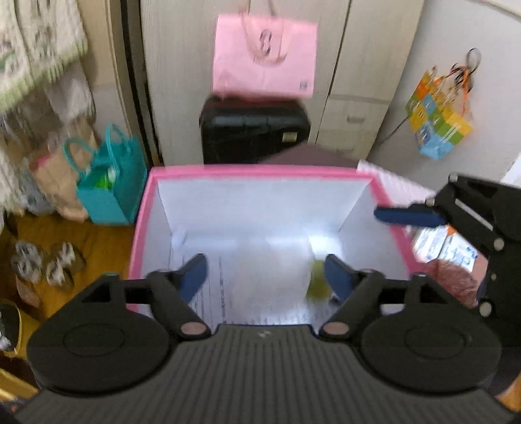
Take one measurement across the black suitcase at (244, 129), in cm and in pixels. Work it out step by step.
Physical span ≈ 34.7 cm
Opposite edges: (200, 130), (310, 129)
Span in pixels = √((310 − 200)² + (130 − 129)²) = 110 px
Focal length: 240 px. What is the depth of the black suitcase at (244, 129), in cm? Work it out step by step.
Depth = focal length × physical span ÷ span in pixels = 240 × 34.7 ÷ 110 = 75.7 cm
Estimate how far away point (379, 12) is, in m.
0.620
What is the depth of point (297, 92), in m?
0.694
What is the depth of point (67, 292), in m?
0.756
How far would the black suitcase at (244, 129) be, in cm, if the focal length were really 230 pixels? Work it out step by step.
Depth = focal length × physical span ÷ span in pixels = 230 × 34.7 ÷ 110 = 72.6 cm
